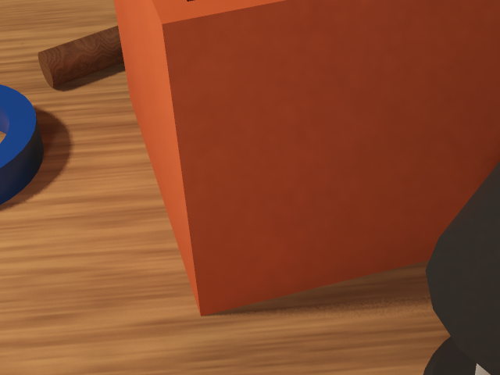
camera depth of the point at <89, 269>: 20.4 in
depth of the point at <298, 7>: 15.4 in
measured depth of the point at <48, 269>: 20.5 in
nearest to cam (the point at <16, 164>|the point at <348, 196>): the point at <348, 196>
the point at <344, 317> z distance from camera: 19.0 in
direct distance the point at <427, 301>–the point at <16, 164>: 9.7 in
